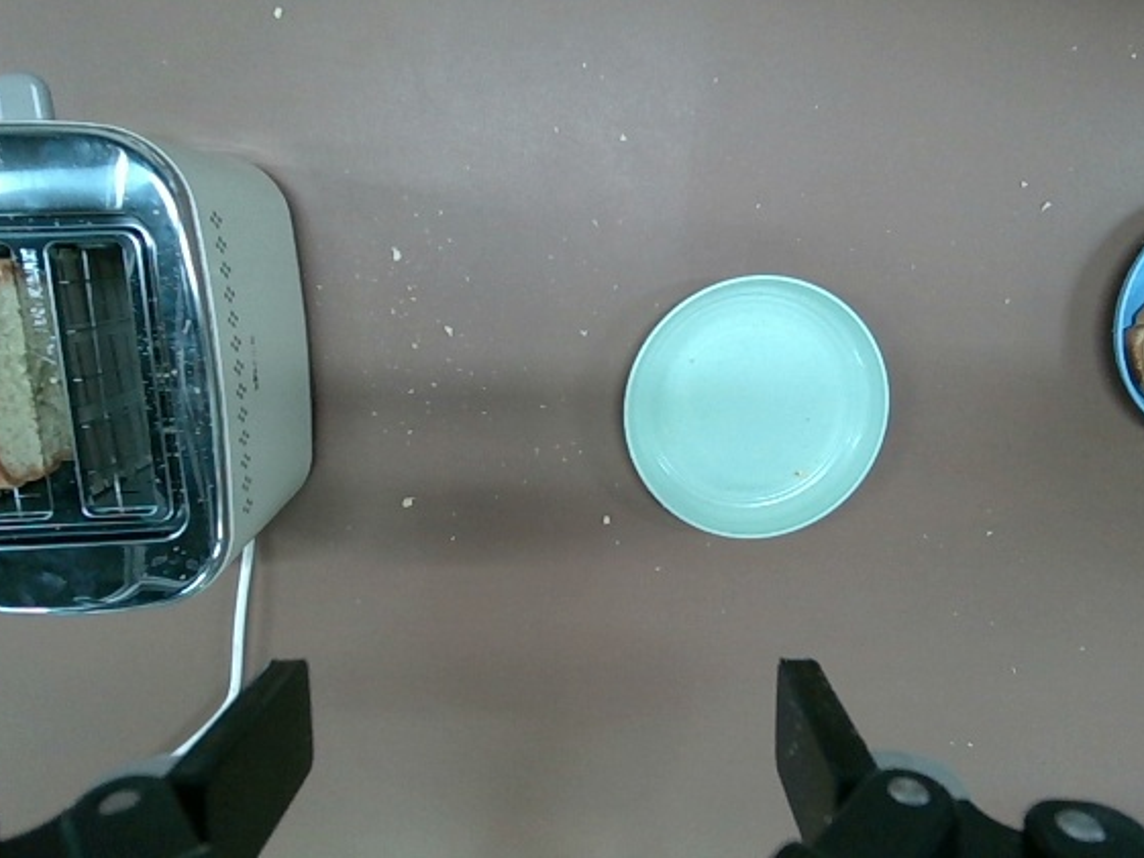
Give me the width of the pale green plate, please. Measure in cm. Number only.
19.9
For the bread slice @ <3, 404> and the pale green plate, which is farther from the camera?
pale green plate
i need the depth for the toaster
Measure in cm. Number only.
38.0
